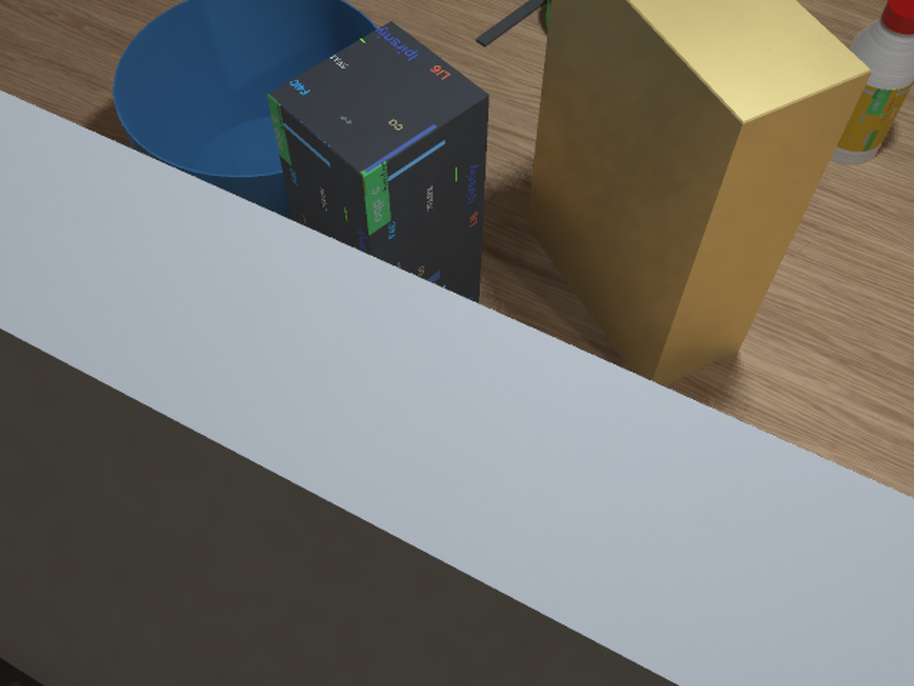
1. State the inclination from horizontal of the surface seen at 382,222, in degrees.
90°
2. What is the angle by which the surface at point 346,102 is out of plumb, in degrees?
90°
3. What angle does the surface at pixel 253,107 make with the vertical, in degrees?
25°
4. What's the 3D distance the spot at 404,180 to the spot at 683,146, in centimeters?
14.1 cm
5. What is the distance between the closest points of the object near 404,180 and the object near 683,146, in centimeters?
7.2 cm
